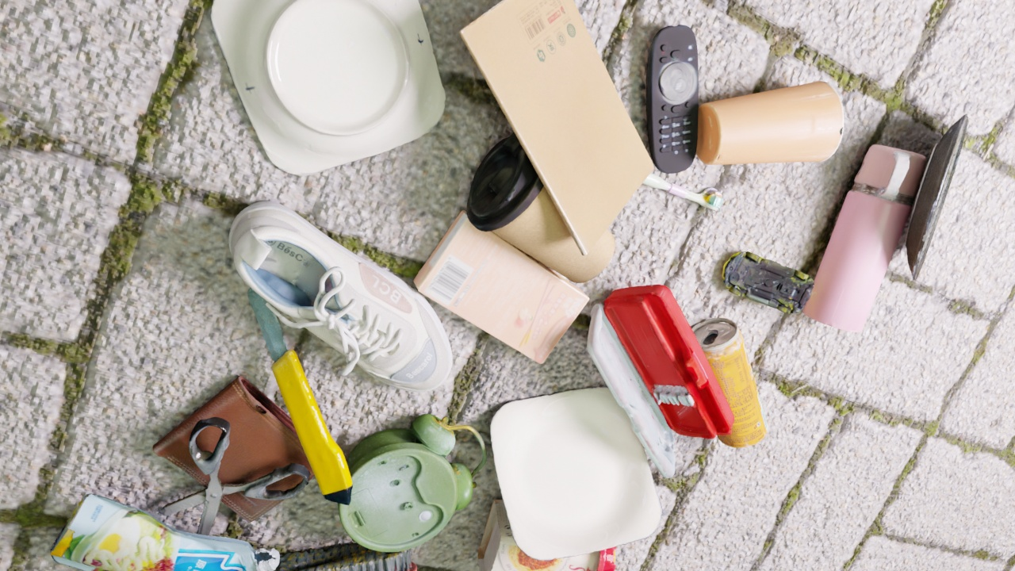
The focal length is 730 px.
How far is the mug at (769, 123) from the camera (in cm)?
70.5
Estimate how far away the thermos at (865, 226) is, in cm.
78.3
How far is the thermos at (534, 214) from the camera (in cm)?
65.9
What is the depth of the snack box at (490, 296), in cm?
70.2
